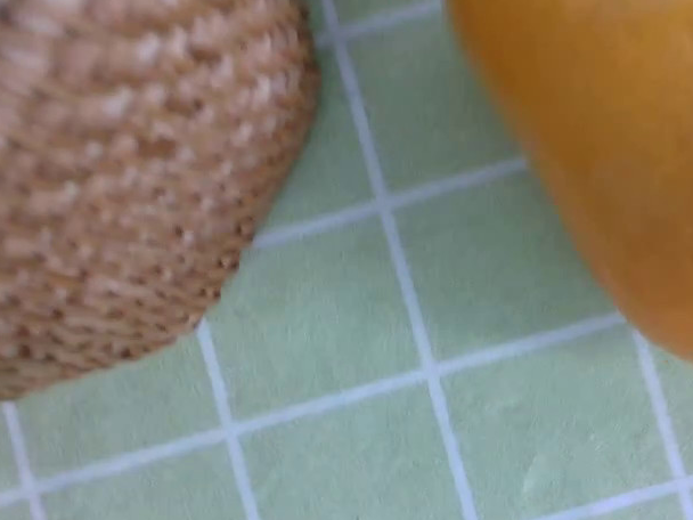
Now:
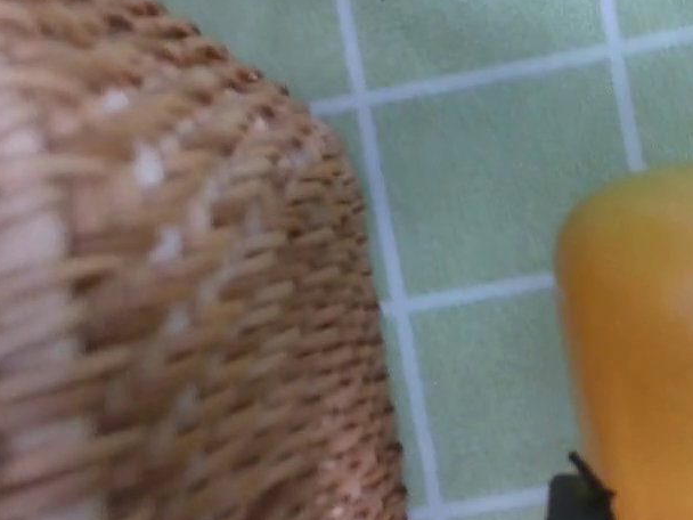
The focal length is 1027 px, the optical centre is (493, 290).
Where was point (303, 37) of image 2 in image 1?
out of view
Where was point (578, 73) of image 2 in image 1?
out of view
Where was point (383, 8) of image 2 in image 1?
out of view
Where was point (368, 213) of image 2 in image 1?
out of view
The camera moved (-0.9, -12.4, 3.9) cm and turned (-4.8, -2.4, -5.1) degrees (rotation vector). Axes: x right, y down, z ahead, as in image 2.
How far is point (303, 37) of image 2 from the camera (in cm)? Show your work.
In image 1: out of view, so can't triangulate
Depth by eye ≈ 19.6 cm
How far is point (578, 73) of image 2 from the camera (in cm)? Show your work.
In image 1: out of view, so can't triangulate
Depth by eye ≈ 19.3 cm
